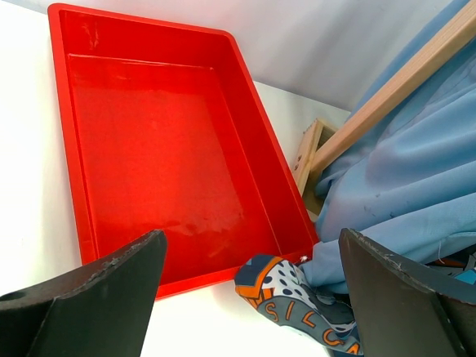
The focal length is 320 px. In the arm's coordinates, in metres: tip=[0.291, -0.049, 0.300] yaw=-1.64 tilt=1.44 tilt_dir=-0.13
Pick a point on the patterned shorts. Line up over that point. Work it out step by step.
Patterned shorts: pixel (285, 298)
Spot straight below the gripper: (156, 331)
Error right in the picture ≈ 0.103 m
Error up in the picture ≈ 0.017 m
Picture right, in the arm's axes = (cos(yaw), sin(yaw)) = (cos(-1.64), sin(-1.64)) = (-0.069, -0.998)
Picture up, in the arm's axes = (-sin(yaw), cos(yaw)) = (0.998, -0.069)
Move = error right × picture right + error up × picture up = 0.103 × (-0.069, -0.998) + 0.017 × (0.998, -0.069) = (0.010, -0.104) m
Target = tip + move = (0.291, -0.049) + (0.010, -0.104) = (0.301, -0.153) m
Distance to move = √(0.010² + (-0.104)²) = 0.104 m
Lined up to begin with (within 0.02 m)? 0.104 ≥ 0.02, so no
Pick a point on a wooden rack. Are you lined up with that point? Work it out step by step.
Wooden rack: pixel (305, 159)
Spot straight below the gripper: (156, 331)
Error right in the picture ≈ 0.208 m
Error up in the picture ≈ 0.288 m
Picture right, in the arm's axes = (cos(yaw), sin(yaw)) = (cos(-1.64), sin(-1.64)) = (-0.069, -0.998)
Picture up, in the arm's axes = (-sin(yaw), cos(yaw)) = (0.998, -0.069)
Move = error right × picture right + error up × picture up = 0.208 × (-0.069, -0.998) + 0.288 × (0.998, -0.069) = (0.273, -0.227) m
Target = tip + move = (0.291, -0.049) + (0.273, -0.227) = (0.564, -0.276) m
Distance to move = √(0.273² + (-0.227)²) = 0.355 m
Lined up (within 0.02 m)? 0.355 ≥ 0.02, so no
